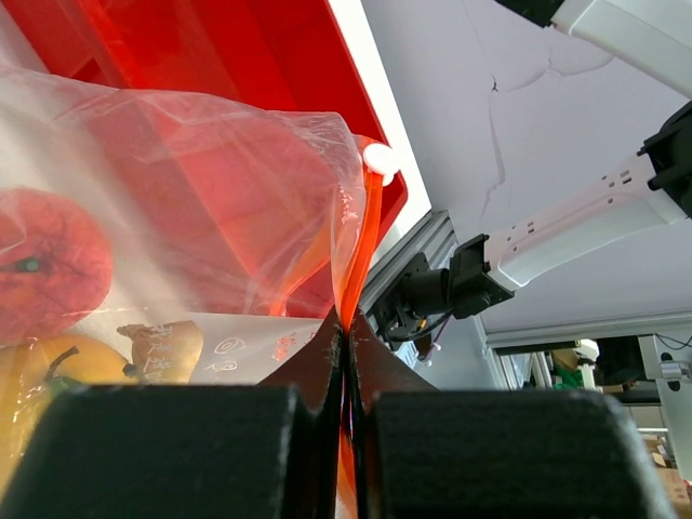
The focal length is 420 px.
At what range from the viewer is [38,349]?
20.6cm

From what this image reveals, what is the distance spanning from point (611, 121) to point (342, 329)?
752mm

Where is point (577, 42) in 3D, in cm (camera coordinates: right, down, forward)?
(36.0, -34.7, 66.0)

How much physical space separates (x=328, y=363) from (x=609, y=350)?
1.347 metres

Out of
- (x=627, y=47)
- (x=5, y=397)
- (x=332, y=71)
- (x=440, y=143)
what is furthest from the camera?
(x=440, y=143)

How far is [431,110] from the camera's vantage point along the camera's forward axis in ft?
2.586

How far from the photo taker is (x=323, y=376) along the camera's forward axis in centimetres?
8.5

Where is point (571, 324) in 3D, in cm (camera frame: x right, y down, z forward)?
(44.3, 12.4, 83.8)

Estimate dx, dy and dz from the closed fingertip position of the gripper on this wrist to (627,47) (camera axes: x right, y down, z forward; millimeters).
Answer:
(202, -173, 152)

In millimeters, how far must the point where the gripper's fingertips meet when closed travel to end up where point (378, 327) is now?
388

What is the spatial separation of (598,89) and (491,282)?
40.8cm

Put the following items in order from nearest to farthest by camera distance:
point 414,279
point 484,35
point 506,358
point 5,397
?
point 5,397 < point 414,279 < point 484,35 < point 506,358

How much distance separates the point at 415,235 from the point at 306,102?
31.2 centimetres

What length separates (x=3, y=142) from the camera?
0.707 ft

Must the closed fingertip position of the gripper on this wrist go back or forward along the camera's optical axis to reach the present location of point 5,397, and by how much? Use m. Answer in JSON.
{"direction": "forward", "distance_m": 0.046}

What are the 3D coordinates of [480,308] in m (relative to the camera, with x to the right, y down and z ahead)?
(0.171, 0.060, 0.552)

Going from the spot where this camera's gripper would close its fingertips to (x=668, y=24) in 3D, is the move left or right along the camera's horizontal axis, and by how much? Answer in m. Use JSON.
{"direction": "right", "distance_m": 0.220}

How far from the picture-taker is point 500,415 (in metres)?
0.033

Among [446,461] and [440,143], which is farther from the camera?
[440,143]

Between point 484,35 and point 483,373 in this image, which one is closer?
point 484,35

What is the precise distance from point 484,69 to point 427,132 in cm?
14.5

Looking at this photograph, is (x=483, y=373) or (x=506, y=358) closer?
(x=483, y=373)

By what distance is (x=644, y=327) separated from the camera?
77.4cm

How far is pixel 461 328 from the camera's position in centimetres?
79.3

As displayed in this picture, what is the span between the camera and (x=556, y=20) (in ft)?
0.960

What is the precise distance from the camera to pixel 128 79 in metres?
0.222

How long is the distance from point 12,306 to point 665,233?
859mm
